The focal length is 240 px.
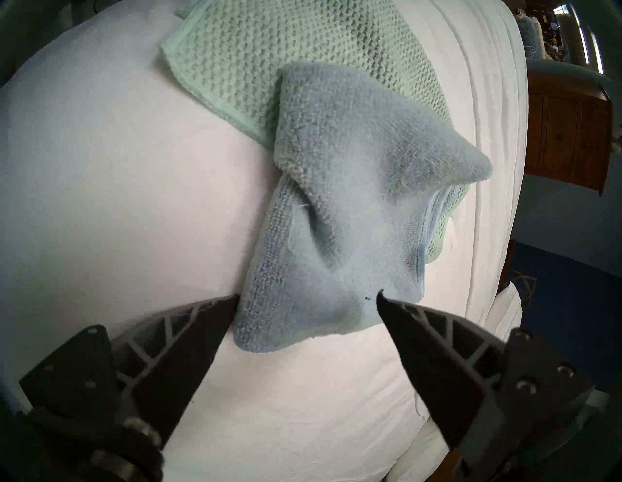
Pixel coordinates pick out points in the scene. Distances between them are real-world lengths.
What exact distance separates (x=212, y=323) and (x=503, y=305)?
5.055 feet

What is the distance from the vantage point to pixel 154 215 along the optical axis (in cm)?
8.5

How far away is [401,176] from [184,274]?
4.63 inches

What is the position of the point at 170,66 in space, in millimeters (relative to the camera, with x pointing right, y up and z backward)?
(-54, 67, -81)

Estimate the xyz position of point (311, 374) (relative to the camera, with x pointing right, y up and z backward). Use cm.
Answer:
(0.3, -10.0, -16.4)

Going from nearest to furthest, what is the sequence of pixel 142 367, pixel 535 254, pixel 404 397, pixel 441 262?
pixel 142 367 → pixel 441 262 → pixel 404 397 → pixel 535 254

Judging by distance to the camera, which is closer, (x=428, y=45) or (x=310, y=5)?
(x=310, y=5)

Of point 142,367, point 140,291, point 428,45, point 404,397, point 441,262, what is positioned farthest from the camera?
point 404,397

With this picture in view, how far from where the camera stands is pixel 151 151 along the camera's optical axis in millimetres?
82

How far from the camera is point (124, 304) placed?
8.1cm

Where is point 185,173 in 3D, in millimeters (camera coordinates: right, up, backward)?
(-48, 25, -89)

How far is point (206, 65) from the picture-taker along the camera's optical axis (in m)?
0.089

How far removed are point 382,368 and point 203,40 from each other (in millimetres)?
313

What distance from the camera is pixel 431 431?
0.852m

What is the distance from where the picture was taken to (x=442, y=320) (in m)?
0.079

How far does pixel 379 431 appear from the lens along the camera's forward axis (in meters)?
0.348

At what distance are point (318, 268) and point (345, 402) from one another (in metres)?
0.180

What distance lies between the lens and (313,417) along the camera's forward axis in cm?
18.5

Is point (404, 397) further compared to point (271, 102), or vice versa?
point (404, 397)

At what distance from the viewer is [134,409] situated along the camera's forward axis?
4.8cm

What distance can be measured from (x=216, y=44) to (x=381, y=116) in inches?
3.21

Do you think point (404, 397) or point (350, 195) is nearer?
point (350, 195)

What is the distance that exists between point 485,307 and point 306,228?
104.7 centimetres
